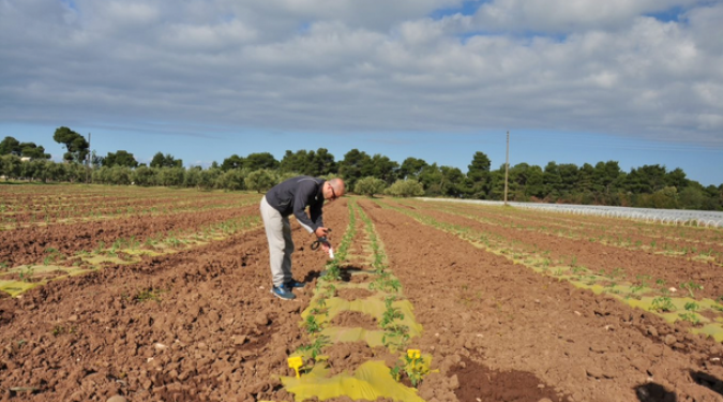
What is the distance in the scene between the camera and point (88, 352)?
4727 millimetres

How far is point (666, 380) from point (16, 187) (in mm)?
60828

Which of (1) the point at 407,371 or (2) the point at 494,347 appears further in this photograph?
(2) the point at 494,347

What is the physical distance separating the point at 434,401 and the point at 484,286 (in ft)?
15.0

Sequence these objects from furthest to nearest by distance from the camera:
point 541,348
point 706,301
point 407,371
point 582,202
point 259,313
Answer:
point 582,202 → point 706,301 → point 259,313 → point 541,348 → point 407,371

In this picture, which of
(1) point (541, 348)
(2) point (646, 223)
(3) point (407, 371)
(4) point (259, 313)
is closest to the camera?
(3) point (407, 371)

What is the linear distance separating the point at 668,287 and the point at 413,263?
500cm

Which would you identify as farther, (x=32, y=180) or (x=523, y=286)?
(x=32, y=180)

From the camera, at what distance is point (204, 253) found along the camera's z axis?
37.0 feet

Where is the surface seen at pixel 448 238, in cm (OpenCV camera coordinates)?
(315, 136, 1664)

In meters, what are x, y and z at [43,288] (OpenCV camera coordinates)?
(-4.77, 1.32, 6.88)

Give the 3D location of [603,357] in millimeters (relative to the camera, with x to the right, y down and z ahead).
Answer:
(2587, 1671, 4895)

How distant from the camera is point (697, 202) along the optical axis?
175 feet

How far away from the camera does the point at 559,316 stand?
6516mm

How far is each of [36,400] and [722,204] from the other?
225 feet

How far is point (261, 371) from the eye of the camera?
4461 mm

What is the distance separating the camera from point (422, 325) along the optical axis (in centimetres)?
602

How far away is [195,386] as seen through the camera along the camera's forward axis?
4.19 metres

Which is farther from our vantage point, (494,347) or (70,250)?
(70,250)

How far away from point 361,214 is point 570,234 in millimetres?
12065

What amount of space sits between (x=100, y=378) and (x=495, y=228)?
65.4 feet

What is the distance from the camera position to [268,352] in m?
4.99

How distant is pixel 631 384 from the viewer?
14.1 ft
